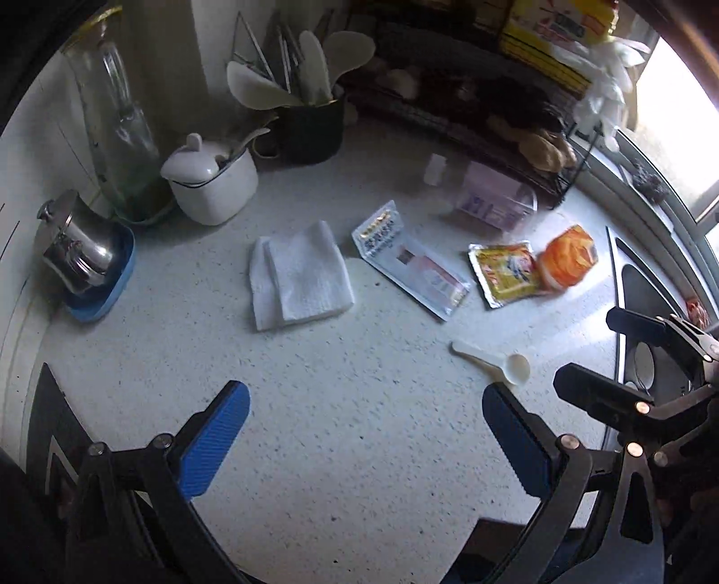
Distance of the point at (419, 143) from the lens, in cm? 34.2
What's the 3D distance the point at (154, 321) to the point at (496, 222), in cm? 37.7
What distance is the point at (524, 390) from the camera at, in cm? 21.8
